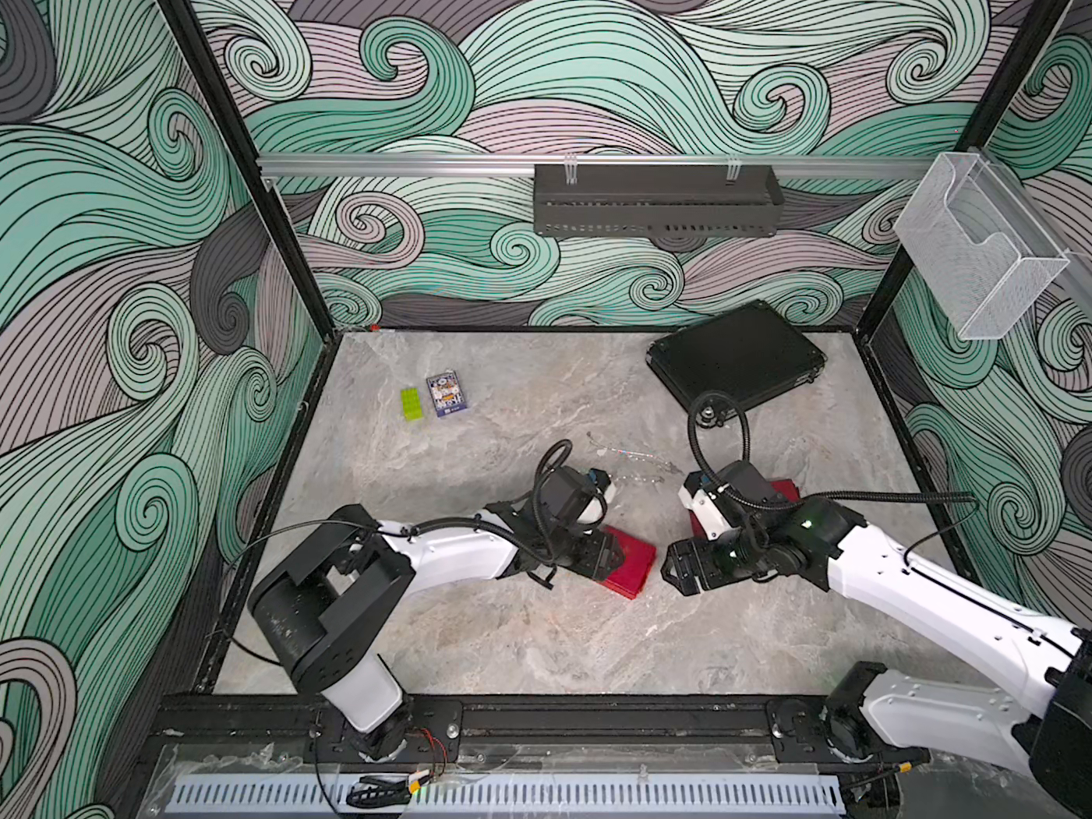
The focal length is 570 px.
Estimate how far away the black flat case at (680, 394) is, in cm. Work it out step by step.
Physical span ≈ 18.7 cm
Opposite edges: (646, 363), (715, 426)
Span in pixels = √((715 - 646)² + (426 - 363)²) = 93 px
Depth = focal length · physical span / span in pixels = 570 · 18.7 / 93 = 114.6 cm
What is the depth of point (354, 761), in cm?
72.4
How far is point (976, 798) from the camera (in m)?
0.70
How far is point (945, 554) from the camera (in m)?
0.92
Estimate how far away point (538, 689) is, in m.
0.78
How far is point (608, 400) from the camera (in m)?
1.11
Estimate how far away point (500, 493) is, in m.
0.98
